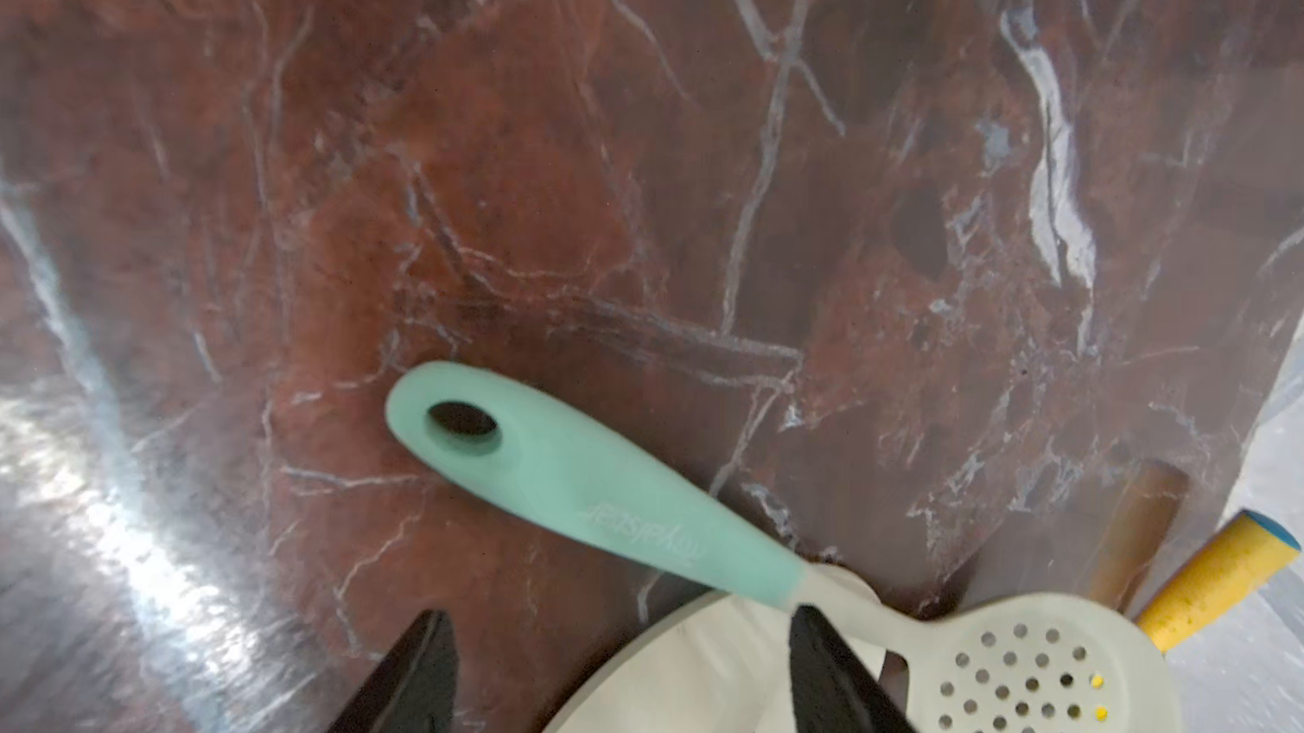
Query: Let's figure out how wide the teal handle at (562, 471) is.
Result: 0.9 in.
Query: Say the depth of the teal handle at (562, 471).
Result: 4.2 in.
